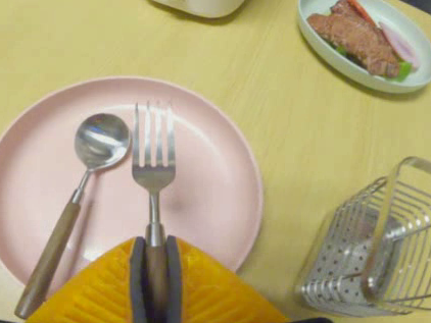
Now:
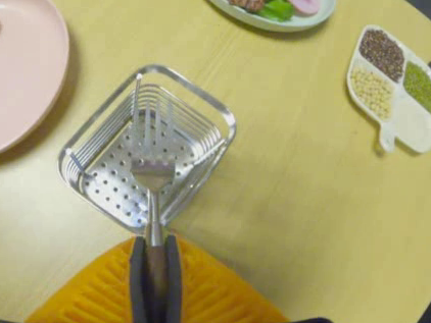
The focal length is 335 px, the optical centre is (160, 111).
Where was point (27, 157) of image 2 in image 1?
hidden
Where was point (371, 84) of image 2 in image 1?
out of view
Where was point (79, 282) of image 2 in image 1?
on the gripper
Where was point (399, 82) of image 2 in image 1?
out of view
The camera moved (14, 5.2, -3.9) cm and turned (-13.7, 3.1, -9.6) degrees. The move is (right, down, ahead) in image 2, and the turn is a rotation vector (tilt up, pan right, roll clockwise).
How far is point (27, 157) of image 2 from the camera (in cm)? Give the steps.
Match in image 1: hidden, so can't triangulate
Depth by eye ≈ 28.8 cm
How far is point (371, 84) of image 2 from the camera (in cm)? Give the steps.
Match in image 1: out of view, so can't triangulate
Depth by eye ≈ 33.6 cm
